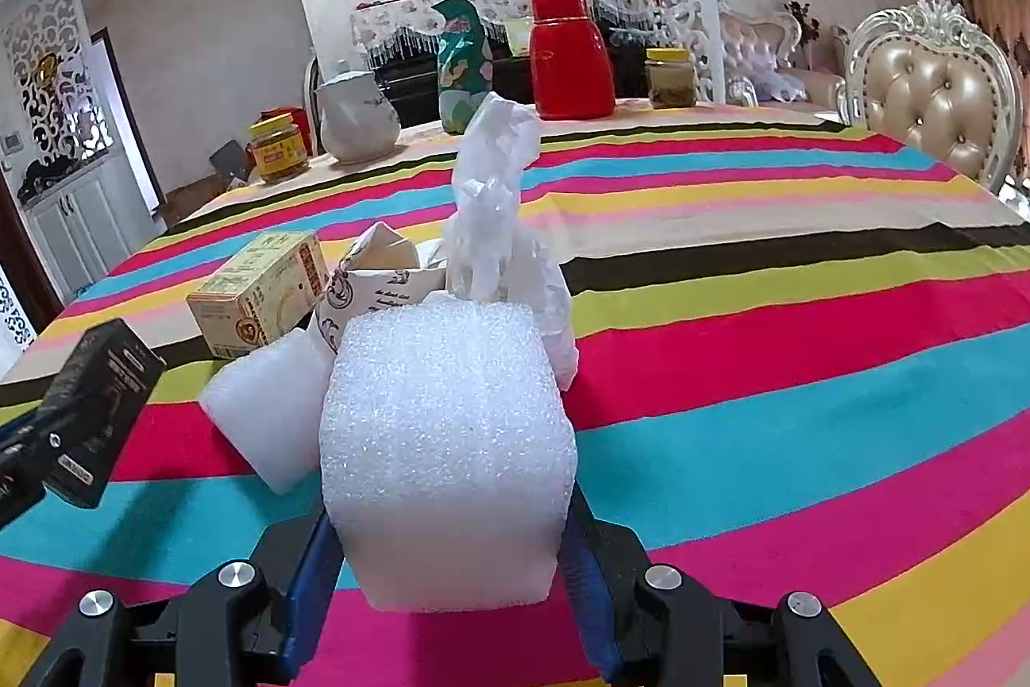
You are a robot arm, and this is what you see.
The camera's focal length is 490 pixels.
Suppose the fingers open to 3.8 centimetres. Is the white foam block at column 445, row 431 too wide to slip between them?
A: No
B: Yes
B: Yes

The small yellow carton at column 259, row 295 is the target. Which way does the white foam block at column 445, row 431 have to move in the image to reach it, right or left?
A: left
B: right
A: left

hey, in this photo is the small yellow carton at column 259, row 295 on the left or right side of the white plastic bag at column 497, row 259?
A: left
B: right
A: left

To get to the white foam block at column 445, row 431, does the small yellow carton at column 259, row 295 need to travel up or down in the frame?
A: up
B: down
B: down

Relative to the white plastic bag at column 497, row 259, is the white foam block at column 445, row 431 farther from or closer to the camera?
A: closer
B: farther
A: closer

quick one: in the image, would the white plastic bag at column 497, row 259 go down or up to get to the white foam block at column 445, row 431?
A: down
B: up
A: down

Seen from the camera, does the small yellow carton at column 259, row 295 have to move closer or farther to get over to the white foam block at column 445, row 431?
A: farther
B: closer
B: closer

